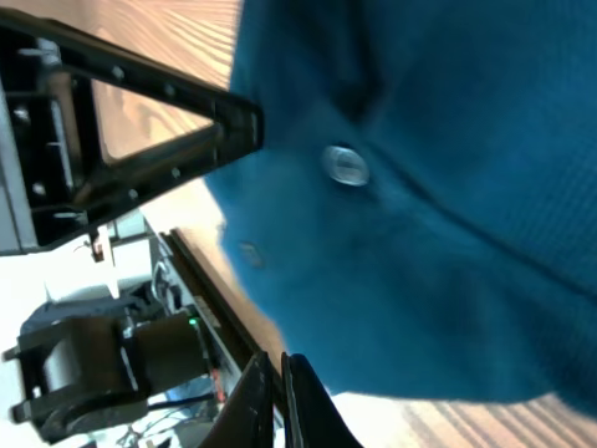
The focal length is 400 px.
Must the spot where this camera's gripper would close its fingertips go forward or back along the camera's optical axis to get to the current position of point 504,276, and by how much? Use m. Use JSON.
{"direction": "forward", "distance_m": 0.037}

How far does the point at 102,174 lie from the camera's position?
0.14m

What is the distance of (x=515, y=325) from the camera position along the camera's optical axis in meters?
0.13

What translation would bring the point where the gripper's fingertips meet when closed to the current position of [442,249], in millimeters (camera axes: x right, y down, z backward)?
(55, -25, -53)

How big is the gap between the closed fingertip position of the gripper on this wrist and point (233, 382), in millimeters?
251

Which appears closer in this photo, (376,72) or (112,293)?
(376,72)

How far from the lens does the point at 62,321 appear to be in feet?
1.00

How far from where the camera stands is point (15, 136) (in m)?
0.11

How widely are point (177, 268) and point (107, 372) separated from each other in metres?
0.13

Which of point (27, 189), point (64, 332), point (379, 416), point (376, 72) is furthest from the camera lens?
point (64, 332)

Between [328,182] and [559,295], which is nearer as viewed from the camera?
[559,295]

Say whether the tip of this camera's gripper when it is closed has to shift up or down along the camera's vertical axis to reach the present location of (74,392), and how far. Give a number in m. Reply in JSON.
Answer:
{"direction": "down", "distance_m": 0.081}

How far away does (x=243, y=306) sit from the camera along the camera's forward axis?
33.9 cm

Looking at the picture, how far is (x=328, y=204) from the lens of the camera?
185 mm

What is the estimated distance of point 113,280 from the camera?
7.759ft

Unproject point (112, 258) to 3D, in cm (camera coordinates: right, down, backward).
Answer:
(-107.8, 19.8, -229.7)

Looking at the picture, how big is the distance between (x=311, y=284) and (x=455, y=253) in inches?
3.25

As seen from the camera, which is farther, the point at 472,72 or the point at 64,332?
the point at 64,332

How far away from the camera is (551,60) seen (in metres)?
0.11

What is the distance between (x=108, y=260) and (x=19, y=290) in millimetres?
529

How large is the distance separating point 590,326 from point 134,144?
51.3cm

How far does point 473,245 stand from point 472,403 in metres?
0.07

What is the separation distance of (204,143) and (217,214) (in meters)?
0.20

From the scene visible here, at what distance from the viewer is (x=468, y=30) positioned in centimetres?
12.2

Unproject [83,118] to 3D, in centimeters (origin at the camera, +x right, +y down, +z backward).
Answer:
(-7.5, -3.7, -13.8)

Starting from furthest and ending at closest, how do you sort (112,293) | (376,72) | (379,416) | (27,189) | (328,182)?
(112,293) > (379,416) > (328,182) > (376,72) > (27,189)

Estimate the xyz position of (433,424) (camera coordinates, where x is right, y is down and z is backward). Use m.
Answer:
(0.061, 0.092, -0.185)
